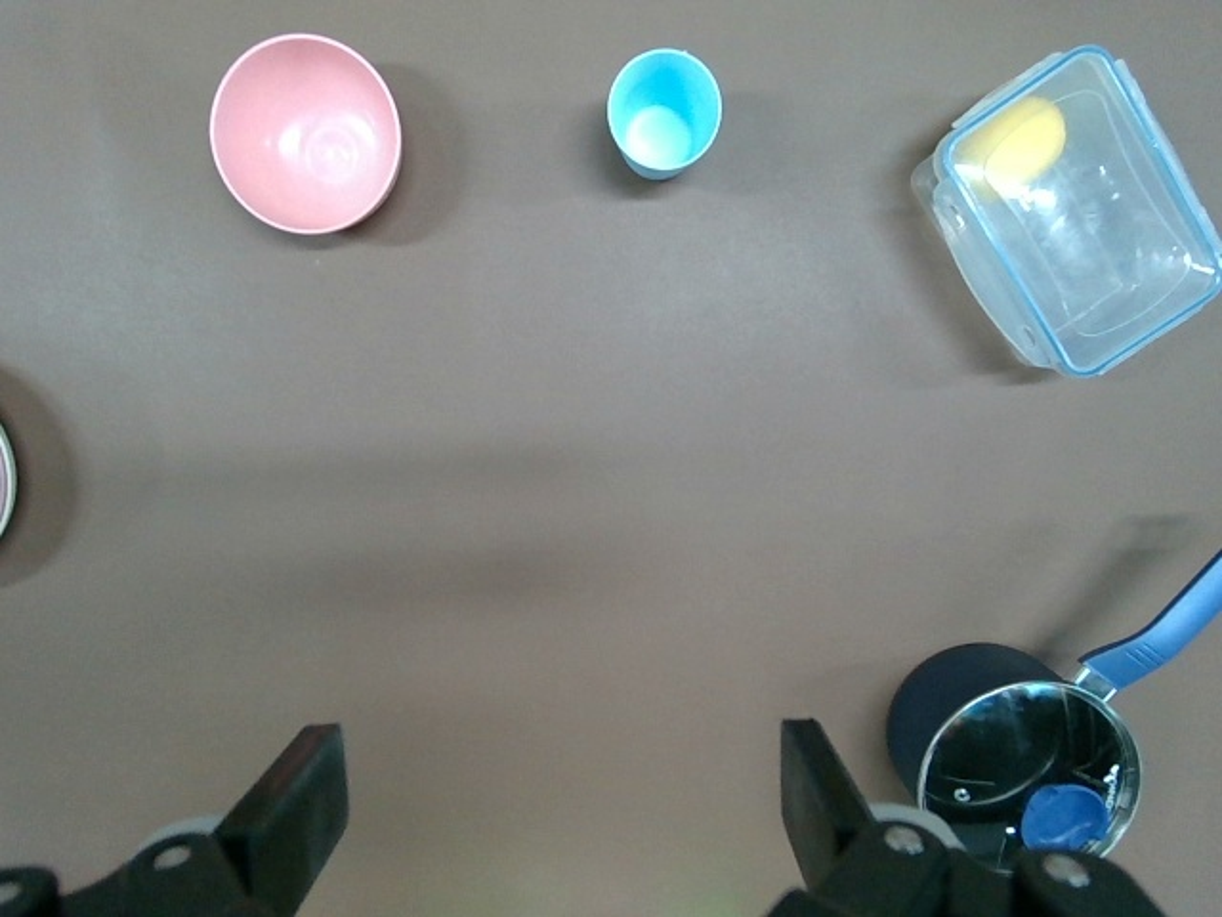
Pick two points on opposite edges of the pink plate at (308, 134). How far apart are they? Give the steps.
Physical size ≈ 13.2 cm
Opposite edges: (210, 134), (400, 134)
Apparent size = 400 - 210 = 190 px
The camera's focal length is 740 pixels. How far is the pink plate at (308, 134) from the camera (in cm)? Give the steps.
Depth = focal length * physical size / apparent size = 740 * 13.2 / 190 = 51.4 cm
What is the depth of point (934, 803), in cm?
57.2
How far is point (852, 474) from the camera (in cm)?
60.5
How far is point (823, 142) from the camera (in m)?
0.565
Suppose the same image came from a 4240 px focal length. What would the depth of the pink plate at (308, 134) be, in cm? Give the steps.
Depth = focal length * physical size / apparent size = 4240 * 13.2 / 190 = 294.6 cm
